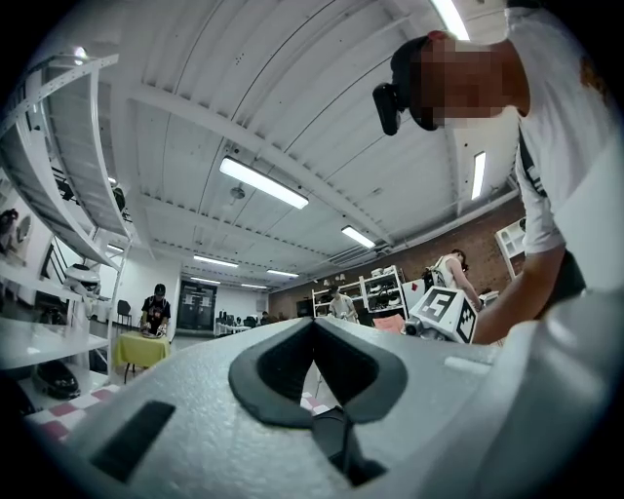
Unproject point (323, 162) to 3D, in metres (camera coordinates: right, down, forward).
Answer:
(0.133, -1.124, 1.762)

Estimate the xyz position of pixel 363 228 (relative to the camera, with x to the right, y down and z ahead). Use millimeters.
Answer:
(1126, -440, 3192)

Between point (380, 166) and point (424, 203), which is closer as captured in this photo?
point (380, 166)

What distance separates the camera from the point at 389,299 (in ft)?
10.264

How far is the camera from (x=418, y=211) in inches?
106.83

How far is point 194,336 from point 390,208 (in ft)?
22.603

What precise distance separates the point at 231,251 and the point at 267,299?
2.285 m

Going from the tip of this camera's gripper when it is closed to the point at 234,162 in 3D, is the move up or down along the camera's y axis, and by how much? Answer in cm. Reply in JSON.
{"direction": "up", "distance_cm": 92.7}

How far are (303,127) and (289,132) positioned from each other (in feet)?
0.559

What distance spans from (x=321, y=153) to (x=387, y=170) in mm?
1012

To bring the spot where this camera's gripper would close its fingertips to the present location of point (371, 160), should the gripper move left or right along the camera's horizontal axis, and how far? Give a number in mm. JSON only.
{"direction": "right", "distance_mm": 787}

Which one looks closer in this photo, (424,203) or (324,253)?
(424,203)

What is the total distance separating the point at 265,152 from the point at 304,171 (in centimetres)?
54.2

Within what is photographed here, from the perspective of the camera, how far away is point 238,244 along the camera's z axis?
10.832ft

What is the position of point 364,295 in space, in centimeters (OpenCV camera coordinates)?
(130.9, 122.7, 356.0)

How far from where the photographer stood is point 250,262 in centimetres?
425.7

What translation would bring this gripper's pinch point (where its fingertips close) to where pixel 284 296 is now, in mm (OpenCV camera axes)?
(-960, 1563, 4574)

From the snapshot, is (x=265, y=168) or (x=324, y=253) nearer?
(x=265, y=168)

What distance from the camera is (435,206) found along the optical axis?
8.400 feet

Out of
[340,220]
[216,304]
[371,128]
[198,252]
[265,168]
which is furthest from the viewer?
[216,304]

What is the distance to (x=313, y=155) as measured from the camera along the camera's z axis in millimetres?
1667

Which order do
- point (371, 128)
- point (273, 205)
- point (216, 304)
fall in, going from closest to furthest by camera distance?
point (371, 128) < point (273, 205) < point (216, 304)

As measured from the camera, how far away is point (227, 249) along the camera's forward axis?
3.455m

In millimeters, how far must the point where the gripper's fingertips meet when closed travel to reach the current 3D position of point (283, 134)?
1882

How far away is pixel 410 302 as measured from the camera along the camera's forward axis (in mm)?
2749

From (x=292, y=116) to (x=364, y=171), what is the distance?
1.191 metres

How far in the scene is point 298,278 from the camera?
4625 mm
